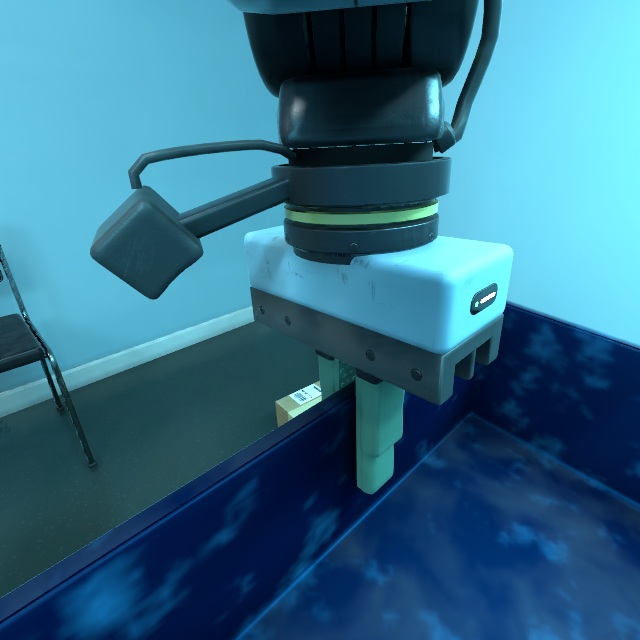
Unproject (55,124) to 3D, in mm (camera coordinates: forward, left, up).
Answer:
(1493, 1024, 757)

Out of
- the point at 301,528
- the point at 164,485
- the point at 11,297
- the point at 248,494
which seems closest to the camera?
the point at 248,494

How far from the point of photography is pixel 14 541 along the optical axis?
1077 mm

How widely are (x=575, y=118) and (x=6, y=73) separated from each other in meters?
1.976

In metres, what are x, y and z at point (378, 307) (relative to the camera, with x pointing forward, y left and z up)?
(0.137, -0.021, 0.004)

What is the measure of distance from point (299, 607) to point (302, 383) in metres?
1.545

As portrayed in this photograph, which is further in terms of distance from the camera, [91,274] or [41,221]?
[91,274]

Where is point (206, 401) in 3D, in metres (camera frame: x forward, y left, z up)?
(1.645, 0.484, -0.348)

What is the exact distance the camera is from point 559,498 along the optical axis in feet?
0.854

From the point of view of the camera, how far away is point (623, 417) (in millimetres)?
247

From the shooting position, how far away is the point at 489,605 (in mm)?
202

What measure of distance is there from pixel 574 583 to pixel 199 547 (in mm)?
207

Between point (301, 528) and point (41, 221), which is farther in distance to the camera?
point (41, 221)

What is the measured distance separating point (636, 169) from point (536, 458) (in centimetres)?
138.3

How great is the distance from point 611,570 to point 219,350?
6.484 ft

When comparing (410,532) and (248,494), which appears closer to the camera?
(248,494)

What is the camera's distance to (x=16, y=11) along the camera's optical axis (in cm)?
134.0

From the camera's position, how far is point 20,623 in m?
0.104

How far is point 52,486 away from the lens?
4.113 ft

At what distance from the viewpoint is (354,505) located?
234 mm

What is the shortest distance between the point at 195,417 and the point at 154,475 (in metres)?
0.302

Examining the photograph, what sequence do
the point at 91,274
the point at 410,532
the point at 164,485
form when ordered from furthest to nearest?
the point at 91,274 → the point at 164,485 → the point at 410,532

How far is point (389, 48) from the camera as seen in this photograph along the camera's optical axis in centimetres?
11.8
